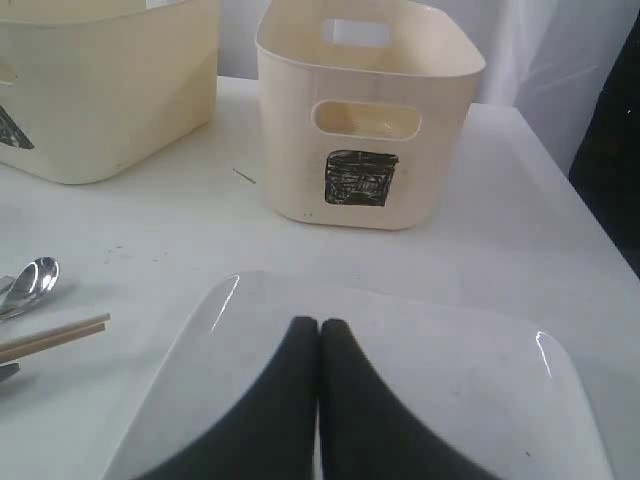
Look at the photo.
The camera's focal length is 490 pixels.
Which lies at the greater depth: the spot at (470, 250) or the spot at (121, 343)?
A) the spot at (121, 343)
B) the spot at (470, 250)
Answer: B)
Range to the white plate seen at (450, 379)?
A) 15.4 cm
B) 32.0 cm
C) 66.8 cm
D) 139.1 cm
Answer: B)
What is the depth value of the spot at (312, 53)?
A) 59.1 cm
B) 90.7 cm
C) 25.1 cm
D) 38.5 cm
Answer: A)
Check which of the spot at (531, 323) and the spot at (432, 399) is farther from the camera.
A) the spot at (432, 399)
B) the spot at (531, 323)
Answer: B)
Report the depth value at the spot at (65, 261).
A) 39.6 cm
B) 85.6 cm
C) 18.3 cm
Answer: A)
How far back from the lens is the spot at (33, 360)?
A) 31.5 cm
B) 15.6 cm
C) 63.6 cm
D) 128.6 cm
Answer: A)
